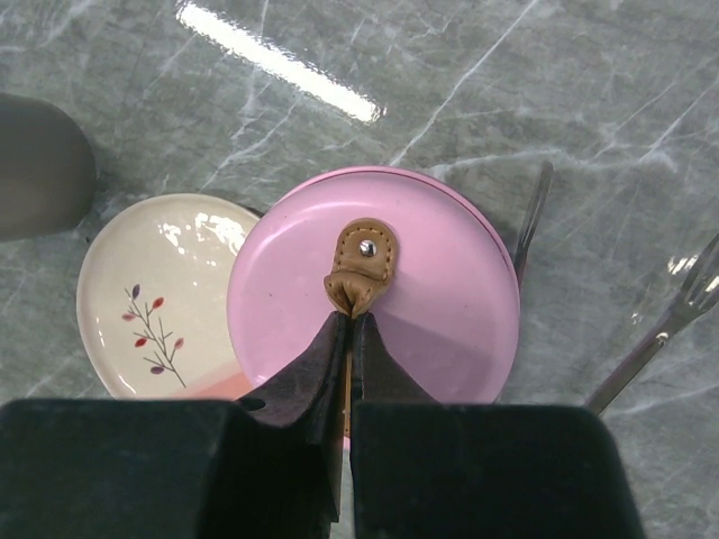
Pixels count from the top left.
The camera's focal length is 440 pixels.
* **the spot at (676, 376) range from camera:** 30.7 centimeters
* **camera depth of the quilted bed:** can't see any quilted bed
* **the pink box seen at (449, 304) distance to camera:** 14.8 centimeters
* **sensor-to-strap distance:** 14.3 centimeters
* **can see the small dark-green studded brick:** no
